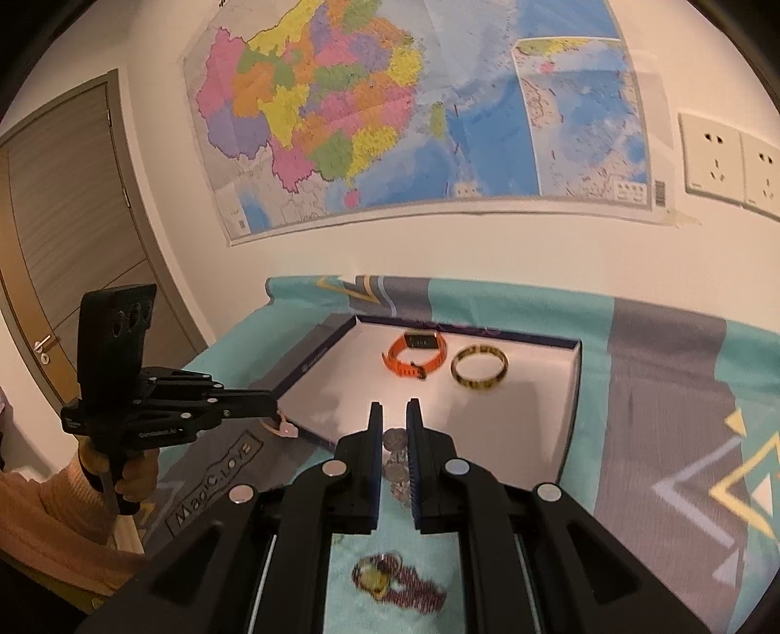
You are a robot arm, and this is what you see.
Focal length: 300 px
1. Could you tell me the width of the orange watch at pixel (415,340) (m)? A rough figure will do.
0.07
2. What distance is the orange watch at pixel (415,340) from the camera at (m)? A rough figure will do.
0.36
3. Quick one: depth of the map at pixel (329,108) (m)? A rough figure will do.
0.34
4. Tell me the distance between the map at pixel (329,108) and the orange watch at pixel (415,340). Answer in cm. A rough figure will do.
37
